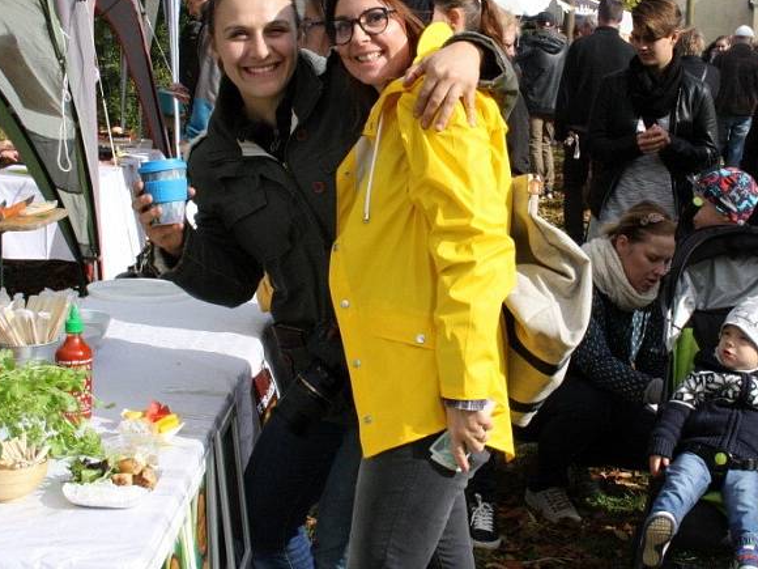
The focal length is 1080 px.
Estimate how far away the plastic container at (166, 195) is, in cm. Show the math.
Endpoints: (164, 158), (164, 224)
Physical size ≈ 15.7 cm
Size in pixels = 224 - 158 = 66 px
Distance = focal length · physical size / size in pixels = 1080 · 15.7 / 66 = 256.9 cm
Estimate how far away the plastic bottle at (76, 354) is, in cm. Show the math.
Endpoints: (79, 310), (79, 414)
Physical size ≈ 23.6 cm
Size in pixels = 414 - 310 = 104 px
Distance = focal length · physical size / size in pixels = 1080 · 23.6 / 104 = 245.1 cm
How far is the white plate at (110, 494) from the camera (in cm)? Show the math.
Endpoints: (61, 491), (148, 491)
Physical size ≈ 16.3 cm
Size in pixels = 148 - 61 = 87 px
Distance = focal length · physical size / size in pixels = 1080 · 16.3 / 87 = 202.3 cm
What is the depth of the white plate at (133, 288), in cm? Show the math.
Endpoints: (88, 294), (188, 294)
Physical size ≈ 34.4 cm
Size in pixels = 188 - 88 = 100 px
Distance = focal length · physical size / size in pixels = 1080 · 34.4 / 100 = 371.5 cm
